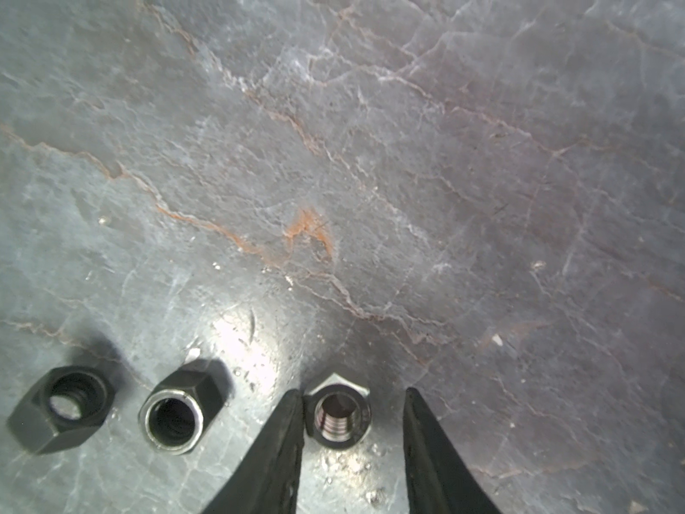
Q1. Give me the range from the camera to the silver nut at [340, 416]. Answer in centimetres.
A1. about 10.3 centimetres

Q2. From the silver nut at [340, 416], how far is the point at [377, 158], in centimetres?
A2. about 8.5 centimetres

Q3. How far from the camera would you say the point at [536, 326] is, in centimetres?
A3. about 9.8 centimetres

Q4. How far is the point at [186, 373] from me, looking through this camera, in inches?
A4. about 4.1 inches

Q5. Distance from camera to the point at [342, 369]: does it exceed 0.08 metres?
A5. yes

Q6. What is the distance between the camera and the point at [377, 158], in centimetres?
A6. about 9.7 centimetres

